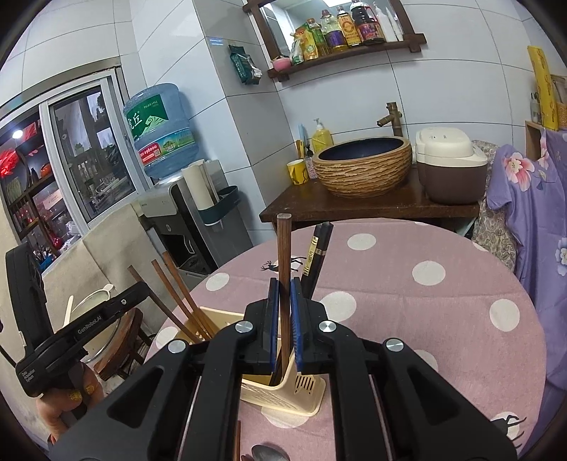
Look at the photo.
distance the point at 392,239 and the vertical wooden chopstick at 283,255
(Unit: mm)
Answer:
About 439 mm
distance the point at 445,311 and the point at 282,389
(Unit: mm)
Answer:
About 295 mm
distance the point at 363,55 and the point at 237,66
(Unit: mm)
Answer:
About 558 mm
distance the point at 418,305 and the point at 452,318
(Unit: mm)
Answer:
About 69 mm
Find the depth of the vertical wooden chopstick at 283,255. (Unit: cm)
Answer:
About 11.8 cm
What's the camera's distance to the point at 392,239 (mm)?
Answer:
About 474 mm
